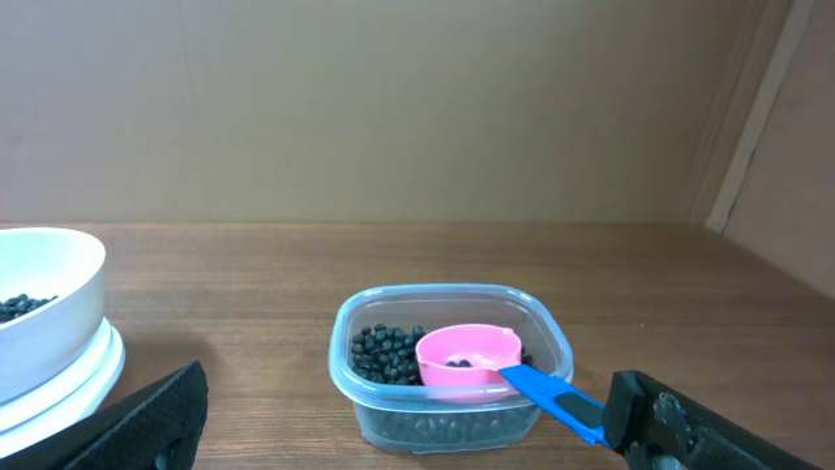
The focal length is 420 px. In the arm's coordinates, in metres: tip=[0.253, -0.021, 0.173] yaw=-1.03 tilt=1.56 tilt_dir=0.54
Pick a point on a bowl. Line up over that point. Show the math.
Bowl: pixel (46, 307)
Going straight down, the gripper lands: below the picture
Gap right in the picture ≈ -0.219 m
Gap up in the picture ≈ 0.138 m
Picture right, in the arm's axes = (cos(yaw), sin(yaw)) = (cos(-1.03), sin(-1.03)) = (0.515, -0.857)
Picture up, in the arm's axes = (-sin(yaw), cos(yaw)) = (0.857, 0.515)
Move = gap right × picture right + gap up × picture up = -0.219 × (0.515, -0.857) + 0.138 × (0.857, 0.515) = (0.005, 0.259) m
Goal = tip + move = (0.253, -0.021) + (0.005, 0.259) = (0.258, 0.238) m
Distance to move = √(0.005² + 0.259²) = 0.259 m
Lined up to begin with (within 0.02 m)? 0.259 ≥ 0.02, so no
